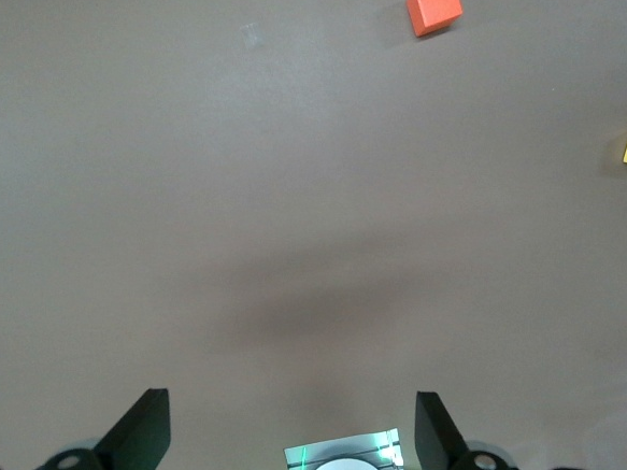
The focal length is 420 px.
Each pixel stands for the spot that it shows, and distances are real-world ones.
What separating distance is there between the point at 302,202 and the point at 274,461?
1.470ft

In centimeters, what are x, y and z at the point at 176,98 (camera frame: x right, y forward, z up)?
(-18.8, 57.7, 18.7)

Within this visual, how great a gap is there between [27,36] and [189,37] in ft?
0.70

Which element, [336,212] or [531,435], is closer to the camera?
[336,212]

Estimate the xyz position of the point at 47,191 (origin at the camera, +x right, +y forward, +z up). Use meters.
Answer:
(-0.381, 0.601, 0.062)

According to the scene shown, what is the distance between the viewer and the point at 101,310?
0.64m

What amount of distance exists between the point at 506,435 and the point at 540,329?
199mm

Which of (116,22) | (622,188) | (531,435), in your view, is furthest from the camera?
(531,435)

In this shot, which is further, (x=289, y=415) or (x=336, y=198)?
(x=289, y=415)

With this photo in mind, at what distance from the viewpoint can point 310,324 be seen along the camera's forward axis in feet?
2.13

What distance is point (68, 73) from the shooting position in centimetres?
56.8

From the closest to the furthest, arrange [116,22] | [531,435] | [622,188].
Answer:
[116,22] < [622,188] < [531,435]

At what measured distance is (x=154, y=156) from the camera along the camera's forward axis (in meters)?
0.59

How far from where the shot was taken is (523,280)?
641 mm

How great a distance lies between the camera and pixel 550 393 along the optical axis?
68.4 centimetres

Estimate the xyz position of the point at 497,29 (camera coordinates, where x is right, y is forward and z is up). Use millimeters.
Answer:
(251, 564, 280)

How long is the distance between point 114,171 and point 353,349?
445 millimetres

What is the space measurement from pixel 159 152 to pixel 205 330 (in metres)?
0.28

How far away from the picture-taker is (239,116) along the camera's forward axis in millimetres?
583

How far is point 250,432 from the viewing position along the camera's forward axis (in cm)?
69.1

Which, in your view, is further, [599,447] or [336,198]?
[599,447]

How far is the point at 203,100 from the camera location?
1.897 ft

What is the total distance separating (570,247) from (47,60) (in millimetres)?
797
